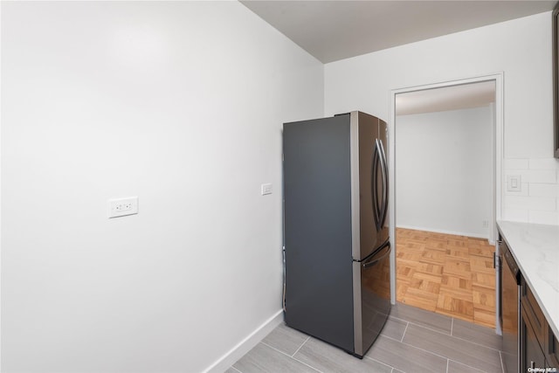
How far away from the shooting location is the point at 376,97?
2711 mm

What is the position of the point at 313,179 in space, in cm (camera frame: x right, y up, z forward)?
(25, 5, 210)

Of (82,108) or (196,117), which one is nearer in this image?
(82,108)

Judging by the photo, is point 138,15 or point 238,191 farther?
point 238,191

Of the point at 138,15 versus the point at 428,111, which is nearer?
the point at 138,15

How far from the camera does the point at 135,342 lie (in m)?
1.37

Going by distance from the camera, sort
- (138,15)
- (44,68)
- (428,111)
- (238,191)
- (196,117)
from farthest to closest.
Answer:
(428,111)
(238,191)
(196,117)
(138,15)
(44,68)

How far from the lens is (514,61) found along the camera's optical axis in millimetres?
2113

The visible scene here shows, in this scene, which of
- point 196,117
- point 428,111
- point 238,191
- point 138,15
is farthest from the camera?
point 428,111

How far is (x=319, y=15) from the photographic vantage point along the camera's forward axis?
80.8 inches

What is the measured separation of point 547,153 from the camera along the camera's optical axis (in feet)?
6.64

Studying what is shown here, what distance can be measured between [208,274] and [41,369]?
0.82 m

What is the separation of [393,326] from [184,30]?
2.65m

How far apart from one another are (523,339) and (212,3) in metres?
2.45

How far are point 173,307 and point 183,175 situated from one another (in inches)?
28.8

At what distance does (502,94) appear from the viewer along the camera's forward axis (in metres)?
2.14

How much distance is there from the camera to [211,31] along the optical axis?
1.71m

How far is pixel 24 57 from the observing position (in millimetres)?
993

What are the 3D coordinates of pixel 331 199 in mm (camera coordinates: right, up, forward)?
(376, -95, 2006)

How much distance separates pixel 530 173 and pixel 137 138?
2671 millimetres

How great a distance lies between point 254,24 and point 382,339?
8.49 feet

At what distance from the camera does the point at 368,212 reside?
201 centimetres

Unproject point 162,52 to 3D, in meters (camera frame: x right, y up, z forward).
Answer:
(-0.61, 0.69, 1.43)
